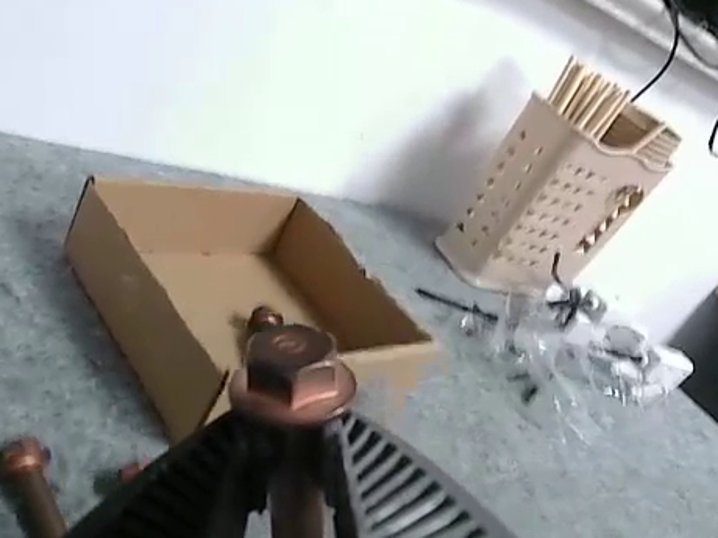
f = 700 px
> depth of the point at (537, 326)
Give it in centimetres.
56.0 centimetres
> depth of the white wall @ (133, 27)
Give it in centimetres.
45.5 centimetres
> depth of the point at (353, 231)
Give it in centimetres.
60.6 centimetres
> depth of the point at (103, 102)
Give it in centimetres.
47.4 centimetres
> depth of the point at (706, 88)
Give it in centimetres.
80.2 centimetres
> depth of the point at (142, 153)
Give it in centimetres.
51.4 centimetres
